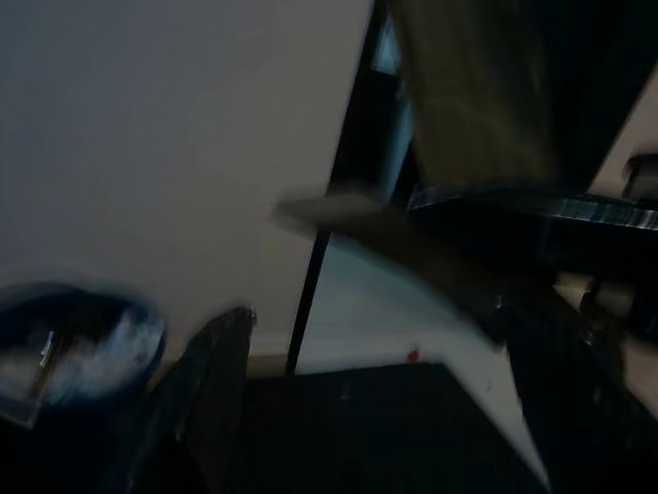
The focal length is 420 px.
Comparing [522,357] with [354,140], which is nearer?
[522,357]

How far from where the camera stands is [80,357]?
2.401 ft

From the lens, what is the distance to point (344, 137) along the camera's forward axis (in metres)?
0.889

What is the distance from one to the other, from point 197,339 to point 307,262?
2.968ft

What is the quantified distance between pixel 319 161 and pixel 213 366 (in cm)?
83.9

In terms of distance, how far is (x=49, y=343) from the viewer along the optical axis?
740 mm

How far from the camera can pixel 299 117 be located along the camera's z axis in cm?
84.1

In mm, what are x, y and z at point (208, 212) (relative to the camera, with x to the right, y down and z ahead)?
(-259, -62, 859)

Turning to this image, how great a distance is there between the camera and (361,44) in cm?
81.7

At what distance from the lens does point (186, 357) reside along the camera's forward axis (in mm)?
82

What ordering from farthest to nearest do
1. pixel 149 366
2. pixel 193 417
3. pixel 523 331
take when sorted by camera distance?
pixel 149 366, pixel 523 331, pixel 193 417

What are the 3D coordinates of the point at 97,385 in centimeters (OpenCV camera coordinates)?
(-40.4, 24.4, 70.4)

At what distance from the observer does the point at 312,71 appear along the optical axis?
0.810 m

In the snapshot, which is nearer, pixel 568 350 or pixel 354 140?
pixel 568 350

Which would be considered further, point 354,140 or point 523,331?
point 354,140

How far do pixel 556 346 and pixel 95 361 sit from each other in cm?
81.9

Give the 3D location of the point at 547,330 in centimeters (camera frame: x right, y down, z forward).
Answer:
(4.4, 1.8, 8.4)

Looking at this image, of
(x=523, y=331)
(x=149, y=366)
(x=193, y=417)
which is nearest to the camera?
(x=193, y=417)

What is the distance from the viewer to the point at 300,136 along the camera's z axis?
85.8 cm

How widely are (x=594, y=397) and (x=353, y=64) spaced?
0.852 meters

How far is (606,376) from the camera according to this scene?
0.070 m

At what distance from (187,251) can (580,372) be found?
34.73 inches
